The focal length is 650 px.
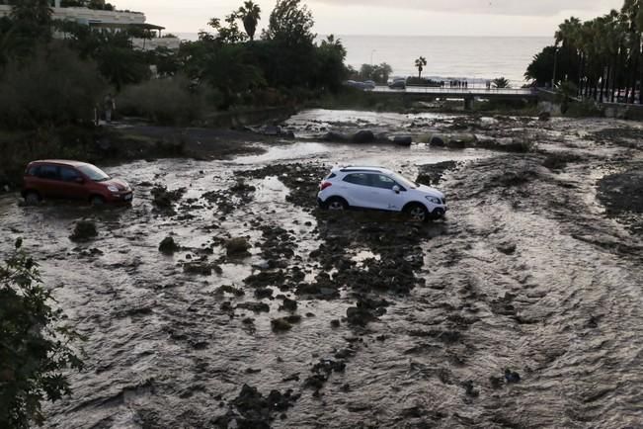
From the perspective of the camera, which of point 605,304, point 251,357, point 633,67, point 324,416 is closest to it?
point 324,416

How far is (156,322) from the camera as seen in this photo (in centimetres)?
1485

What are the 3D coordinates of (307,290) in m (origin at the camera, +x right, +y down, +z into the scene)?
(-0.35, 1.92, 16.62)

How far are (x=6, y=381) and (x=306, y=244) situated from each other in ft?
49.3

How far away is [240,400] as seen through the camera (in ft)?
37.1

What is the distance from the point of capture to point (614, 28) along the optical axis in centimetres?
6981

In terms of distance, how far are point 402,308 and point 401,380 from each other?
3.45 meters

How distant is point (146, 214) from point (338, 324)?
1237 centimetres

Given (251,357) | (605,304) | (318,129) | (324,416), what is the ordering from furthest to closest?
1. (318,129)
2. (605,304)
3. (251,357)
4. (324,416)

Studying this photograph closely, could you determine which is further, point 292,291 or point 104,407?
point 292,291

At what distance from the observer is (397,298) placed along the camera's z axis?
1622 centimetres

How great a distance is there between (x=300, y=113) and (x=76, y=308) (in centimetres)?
5871

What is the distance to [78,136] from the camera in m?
35.4

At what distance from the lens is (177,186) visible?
29.9m

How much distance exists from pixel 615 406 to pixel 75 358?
9080 millimetres

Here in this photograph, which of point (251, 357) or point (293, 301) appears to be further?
point (293, 301)

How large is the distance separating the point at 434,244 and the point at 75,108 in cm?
2456

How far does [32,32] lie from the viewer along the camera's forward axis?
5284 centimetres

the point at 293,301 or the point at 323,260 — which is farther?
the point at 323,260

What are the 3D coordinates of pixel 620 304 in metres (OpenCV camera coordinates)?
(7.22, 2.18, 15.77)

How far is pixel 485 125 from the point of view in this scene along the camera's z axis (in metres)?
59.9

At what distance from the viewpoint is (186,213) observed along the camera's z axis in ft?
81.5

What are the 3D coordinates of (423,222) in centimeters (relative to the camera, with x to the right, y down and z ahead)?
(357, 29, 2294)
